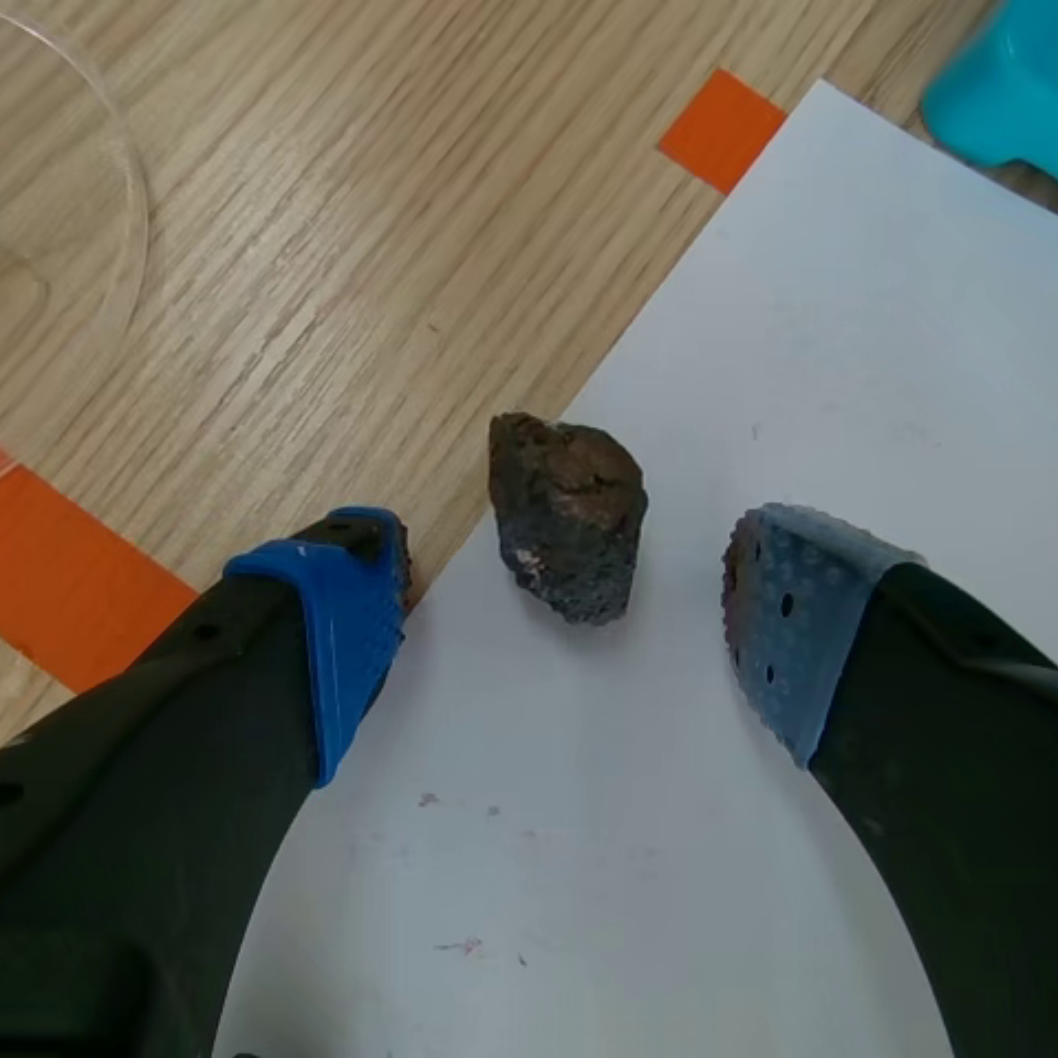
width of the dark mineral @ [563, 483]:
1.9 cm
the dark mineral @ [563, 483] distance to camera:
10.1 cm
